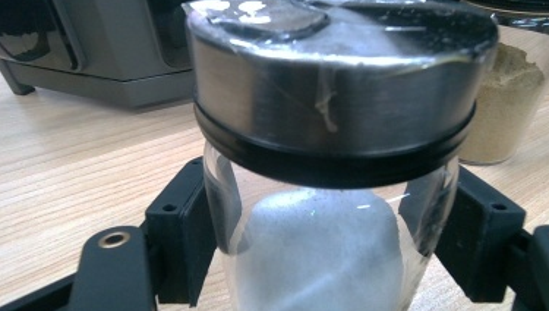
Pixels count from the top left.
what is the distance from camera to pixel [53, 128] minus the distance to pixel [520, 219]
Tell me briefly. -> By about 153 mm.
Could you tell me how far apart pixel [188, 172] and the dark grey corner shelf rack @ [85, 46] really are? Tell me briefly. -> About 174 mm.
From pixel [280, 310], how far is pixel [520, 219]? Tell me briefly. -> About 55 mm, straight-line.
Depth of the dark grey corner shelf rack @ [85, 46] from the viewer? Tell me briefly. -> Approximately 210 mm.
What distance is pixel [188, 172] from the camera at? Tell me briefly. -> 88 mm or so.
